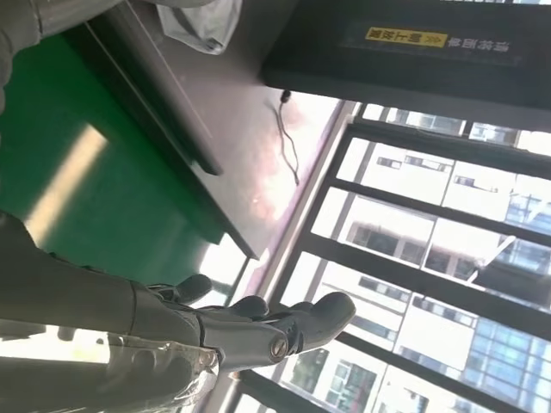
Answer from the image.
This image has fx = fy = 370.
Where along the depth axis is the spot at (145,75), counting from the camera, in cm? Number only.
33.4
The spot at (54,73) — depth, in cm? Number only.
33.4
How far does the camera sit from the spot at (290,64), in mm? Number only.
477
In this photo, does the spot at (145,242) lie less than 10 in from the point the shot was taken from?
no
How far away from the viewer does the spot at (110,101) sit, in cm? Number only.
39.9
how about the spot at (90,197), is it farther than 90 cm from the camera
no
